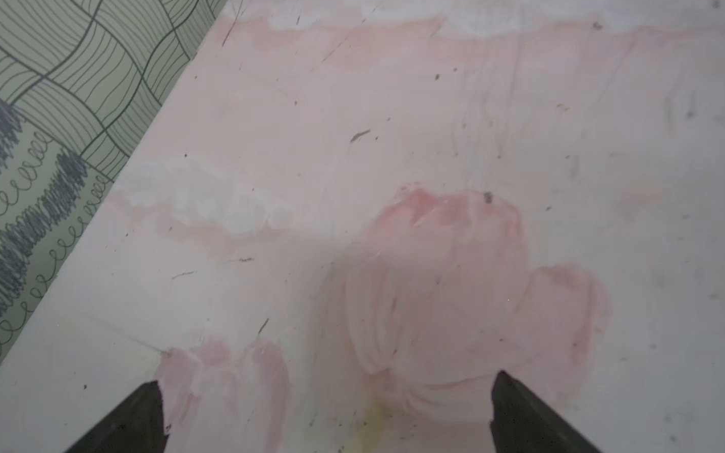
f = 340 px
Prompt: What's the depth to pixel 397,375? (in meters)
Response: 0.155 meters from the camera.

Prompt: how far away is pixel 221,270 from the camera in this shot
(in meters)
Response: Its depth is about 0.190 meters.

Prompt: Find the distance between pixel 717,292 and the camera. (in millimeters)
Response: It's roughly 149 millimeters from the lens.

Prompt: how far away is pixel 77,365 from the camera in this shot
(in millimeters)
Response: Roughly 183 millimeters.

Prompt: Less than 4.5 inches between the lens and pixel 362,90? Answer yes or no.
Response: No

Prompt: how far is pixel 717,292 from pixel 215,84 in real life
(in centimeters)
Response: Somewhere around 30.1 centimeters.

